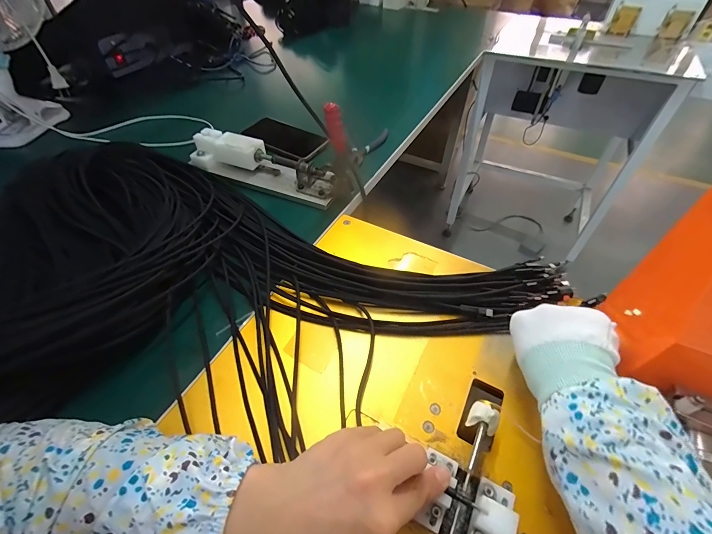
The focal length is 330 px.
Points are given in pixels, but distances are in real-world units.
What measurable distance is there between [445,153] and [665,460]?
160.1cm

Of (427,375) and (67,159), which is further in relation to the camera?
(67,159)

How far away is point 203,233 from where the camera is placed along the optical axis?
416mm

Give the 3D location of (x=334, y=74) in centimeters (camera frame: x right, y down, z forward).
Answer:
(-8.1, -73.6, 127.5)

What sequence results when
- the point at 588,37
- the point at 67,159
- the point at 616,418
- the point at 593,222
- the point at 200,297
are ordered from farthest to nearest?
the point at 593,222, the point at 588,37, the point at 67,159, the point at 200,297, the point at 616,418

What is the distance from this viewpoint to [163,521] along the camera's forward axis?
196mm

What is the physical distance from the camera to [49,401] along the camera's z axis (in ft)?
0.977

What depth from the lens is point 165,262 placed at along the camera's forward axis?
0.362m

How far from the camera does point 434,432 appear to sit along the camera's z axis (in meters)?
0.296

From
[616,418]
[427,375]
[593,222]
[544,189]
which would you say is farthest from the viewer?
[544,189]

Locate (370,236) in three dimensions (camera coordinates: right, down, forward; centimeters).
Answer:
(2.0, -4.2, 45.9)

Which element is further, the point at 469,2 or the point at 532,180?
the point at 532,180

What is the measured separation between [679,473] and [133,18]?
1.227 metres

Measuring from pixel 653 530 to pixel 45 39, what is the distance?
1063 mm

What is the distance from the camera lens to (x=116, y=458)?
222 mm

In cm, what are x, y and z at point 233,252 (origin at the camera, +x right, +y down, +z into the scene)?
(-15.4, -1.8, 42.1)

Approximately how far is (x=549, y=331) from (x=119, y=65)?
3.432 feet

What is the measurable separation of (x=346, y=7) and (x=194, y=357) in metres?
1.291

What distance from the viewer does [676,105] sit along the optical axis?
2.873 ft

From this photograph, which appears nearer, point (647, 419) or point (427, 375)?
point (647, 419)

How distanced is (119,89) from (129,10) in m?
0.205

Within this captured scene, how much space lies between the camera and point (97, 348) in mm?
309

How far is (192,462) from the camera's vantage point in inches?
8.59
